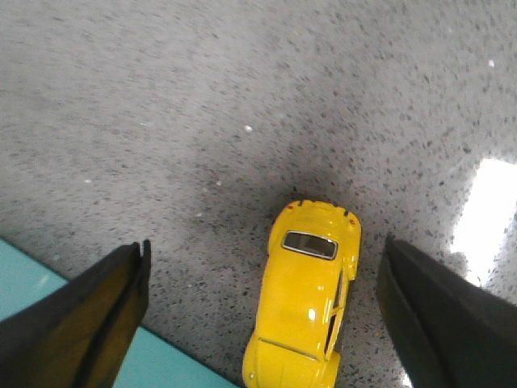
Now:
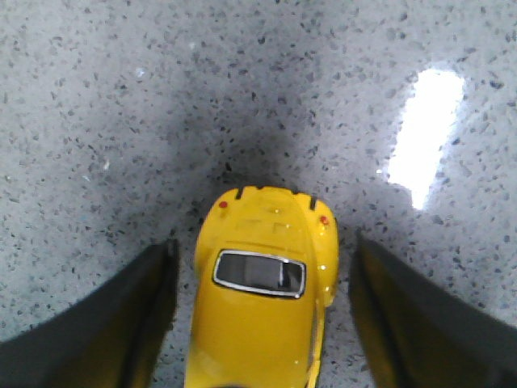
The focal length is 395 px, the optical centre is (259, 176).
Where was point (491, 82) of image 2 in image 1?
[464, 148]
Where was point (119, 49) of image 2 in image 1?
[238, 115]
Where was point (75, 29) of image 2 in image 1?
[215, 102]
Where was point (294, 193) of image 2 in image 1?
[335, 206]
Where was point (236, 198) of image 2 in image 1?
[298, 205]
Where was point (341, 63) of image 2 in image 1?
[370, 131]
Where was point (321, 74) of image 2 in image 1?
[358, 137]
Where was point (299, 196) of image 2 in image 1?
[337, 207]
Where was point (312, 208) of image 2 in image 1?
[345, 215]
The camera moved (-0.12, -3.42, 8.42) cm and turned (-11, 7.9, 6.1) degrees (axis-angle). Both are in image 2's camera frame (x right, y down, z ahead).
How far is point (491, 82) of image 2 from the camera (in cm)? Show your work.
In image 1: (464, 148)
Lens distortion: small
With the camera's turn undone = (464, 148) rotated by (11, -7.9, -6.1) degrees = (397, 55)
Shift in x = 397 − 491 = -94 px
Pixels from centre = 397 − 259 = 138 px
Depth = (focal length × move right − pixels from centre × move ahead) / shift = (395 × (-0.12) − 138 × 8.42) / (-94) = (-47.4 − 1161.96) / (-94) = -1209.36 / (-94) = 12.9 cm
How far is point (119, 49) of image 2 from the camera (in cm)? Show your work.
In image 1: (238, 115)
Lens distortion: small
With the camera's turn undone = (238, 115) rotated by (11, -7.9, -6.1) degrees = (169, 38)
Shift in x = 169 − 119 = 50 px
Pixels from centre = 169 − 259 = -90 px
Depth = (focal length × move right − pixels from centre × move ahead) / shift = (395 × (-0.12) − (-90) × 8.42) / 50 = (-47.4 − (-757.8)) / 50 = 710.4 / 50 = 14.2 cm
